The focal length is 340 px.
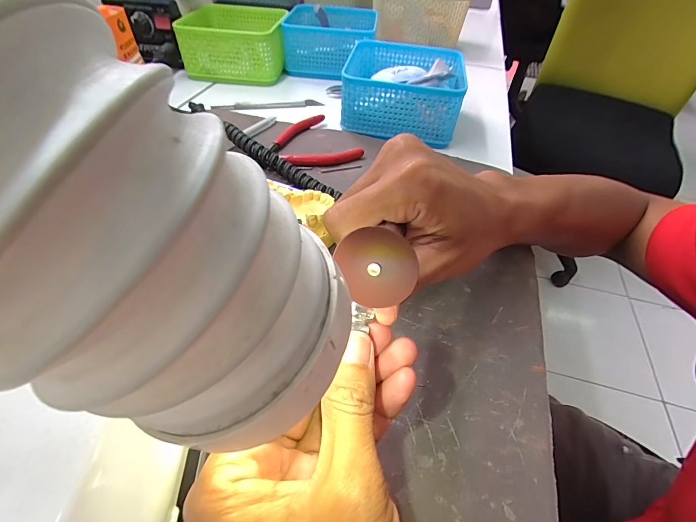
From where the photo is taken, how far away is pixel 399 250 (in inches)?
4.97

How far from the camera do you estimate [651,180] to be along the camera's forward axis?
3.257 feet

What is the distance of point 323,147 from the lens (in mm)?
375

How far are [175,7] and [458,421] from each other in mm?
582

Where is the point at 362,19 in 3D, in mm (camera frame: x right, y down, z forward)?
(22, -377, 539)

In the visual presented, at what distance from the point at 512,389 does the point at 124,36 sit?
18.74 inches

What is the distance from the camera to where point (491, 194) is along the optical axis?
20.5 cm

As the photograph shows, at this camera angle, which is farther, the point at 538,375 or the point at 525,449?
the point at 538,375

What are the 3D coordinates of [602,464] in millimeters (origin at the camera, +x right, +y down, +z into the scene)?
(272, 217, 368)

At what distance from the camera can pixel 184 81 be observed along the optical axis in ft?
1.58

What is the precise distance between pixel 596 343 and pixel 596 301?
128 mm

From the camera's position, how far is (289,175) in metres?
0.32

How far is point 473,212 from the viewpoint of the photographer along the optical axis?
0.18 m

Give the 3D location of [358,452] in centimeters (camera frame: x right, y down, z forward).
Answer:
(0.3, 6.1, 11.1)

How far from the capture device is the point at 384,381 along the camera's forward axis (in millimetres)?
146

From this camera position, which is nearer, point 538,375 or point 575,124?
point 538,375

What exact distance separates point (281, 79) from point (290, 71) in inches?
0.77

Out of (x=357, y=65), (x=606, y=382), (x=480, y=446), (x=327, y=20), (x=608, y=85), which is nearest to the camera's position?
(x=480, y=446)

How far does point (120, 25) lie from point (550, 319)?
1.19m

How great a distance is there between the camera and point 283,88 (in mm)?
475

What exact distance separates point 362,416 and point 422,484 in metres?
0.08

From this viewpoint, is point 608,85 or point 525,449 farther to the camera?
point 608,85

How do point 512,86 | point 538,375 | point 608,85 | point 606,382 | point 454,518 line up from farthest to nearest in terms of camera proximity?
point 512,86 → point 608,85 → point 606,382 → point 538,375 → point 454,518
